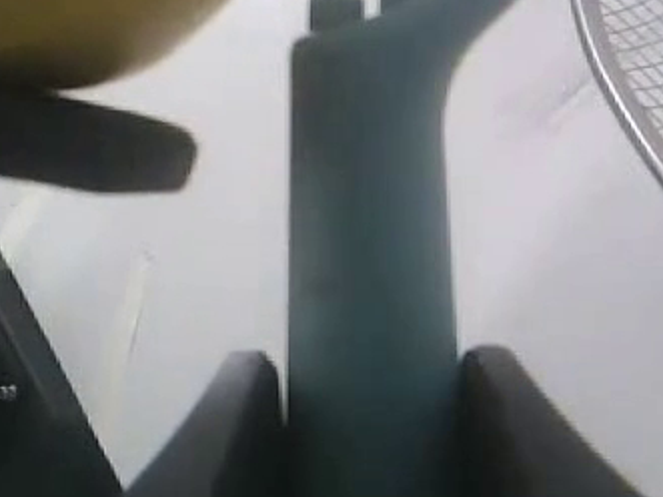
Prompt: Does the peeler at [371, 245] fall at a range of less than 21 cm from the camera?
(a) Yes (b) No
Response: a

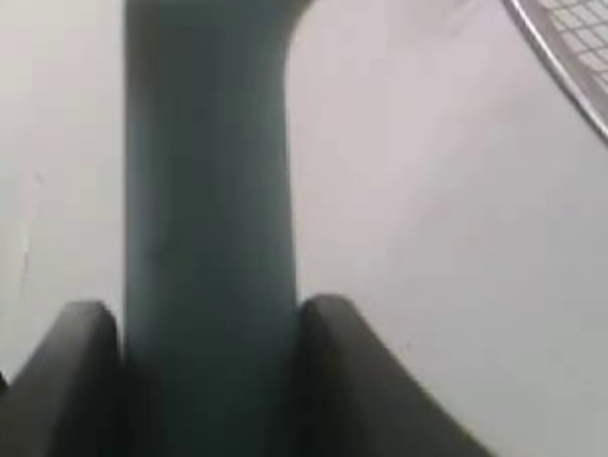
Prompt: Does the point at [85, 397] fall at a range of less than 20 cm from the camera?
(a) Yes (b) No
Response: a

